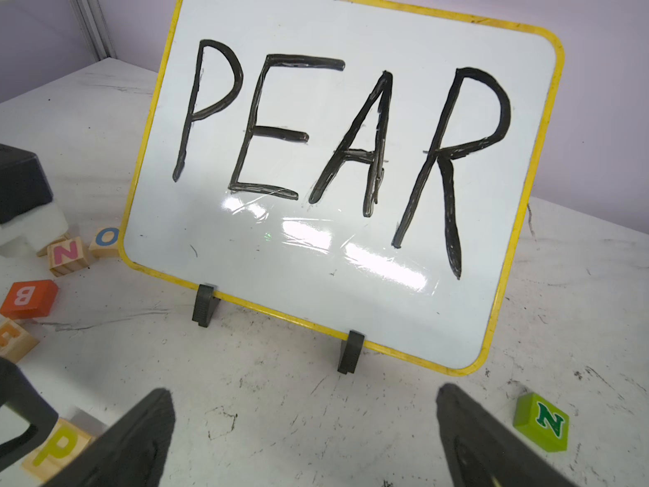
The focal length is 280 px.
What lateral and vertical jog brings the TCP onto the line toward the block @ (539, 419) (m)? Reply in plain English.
Centering the claw on the block @ (539, 419) means moving it 0.196 metres right and 0.138 metres down.
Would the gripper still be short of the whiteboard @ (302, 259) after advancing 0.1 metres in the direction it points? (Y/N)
Y
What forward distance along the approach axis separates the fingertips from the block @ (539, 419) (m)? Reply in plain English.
The approach-axis offset between the TCP and the block @ (539, 419) is 0.084 metres.
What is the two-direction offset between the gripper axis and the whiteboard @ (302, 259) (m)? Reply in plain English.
The alignment correction needed for the whiteboard @ (302, 259) in gripper coordinates is 0.001 metres left and 0.038 metres down.
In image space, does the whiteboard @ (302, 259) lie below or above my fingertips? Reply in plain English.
In the photo, the whiteboard @ (302, 259) is above the fingertips.
